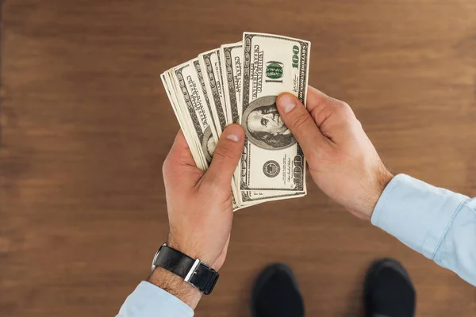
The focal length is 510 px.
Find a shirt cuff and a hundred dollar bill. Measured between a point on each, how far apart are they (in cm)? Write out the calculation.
Shirt cuff: pixel (416, 212), depth: about 48.0 cm
Hundred dollar bill: pixel (263, 115), depth: about 52.4 cm
Offset across the image: about 17.0 cm
Depth offset = 52.4 - 48.0 = 4.4 cm
Total distance = sqrt(offset across the image^2 + depth offset^2) = sqrt(17.0^2 + 4.4^2) = 17.6 cm
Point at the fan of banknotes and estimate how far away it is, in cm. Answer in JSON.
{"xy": [248, 106], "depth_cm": 52.4}
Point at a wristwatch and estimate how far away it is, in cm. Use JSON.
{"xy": [186, 268], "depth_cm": 49.0}
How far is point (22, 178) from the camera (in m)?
0.637
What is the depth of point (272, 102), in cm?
52.6
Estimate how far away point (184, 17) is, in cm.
64.3
